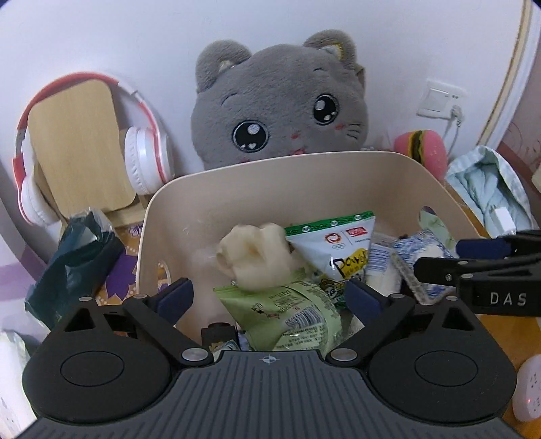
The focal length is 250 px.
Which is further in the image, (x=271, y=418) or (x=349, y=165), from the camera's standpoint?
(x=349, y=165)

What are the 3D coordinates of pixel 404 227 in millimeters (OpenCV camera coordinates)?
(180, 9, 303)

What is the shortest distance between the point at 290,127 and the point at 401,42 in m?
0.283

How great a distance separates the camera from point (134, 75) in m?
0.250

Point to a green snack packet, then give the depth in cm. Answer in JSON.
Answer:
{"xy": [287, 314], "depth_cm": 18.0}

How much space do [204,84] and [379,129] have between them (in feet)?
1.176

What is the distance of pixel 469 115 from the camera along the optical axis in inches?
19.78

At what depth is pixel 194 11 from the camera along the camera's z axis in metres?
0.216

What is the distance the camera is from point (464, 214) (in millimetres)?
214

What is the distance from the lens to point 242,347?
0.211 metres

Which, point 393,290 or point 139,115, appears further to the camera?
point 139,115

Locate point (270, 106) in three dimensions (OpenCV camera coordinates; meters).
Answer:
(0.001, -0.139, 0.286)

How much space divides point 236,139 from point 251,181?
8.1cm

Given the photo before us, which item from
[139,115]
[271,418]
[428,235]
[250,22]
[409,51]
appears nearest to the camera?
[271,418]

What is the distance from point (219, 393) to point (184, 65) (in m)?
0.340

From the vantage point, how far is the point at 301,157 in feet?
0.820

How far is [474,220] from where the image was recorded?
0.383m

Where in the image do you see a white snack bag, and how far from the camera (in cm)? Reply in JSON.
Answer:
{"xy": [342, 250], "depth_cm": 24.2}

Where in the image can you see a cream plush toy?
(257, 257)

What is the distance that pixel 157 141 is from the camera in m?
0.277

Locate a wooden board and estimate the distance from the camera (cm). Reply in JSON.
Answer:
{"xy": [78, 145], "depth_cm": 25.1}

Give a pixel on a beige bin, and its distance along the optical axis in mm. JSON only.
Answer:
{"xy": [271, 163], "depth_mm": 245}

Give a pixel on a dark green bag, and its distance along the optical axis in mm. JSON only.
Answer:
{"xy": [74, 263], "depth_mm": 229}
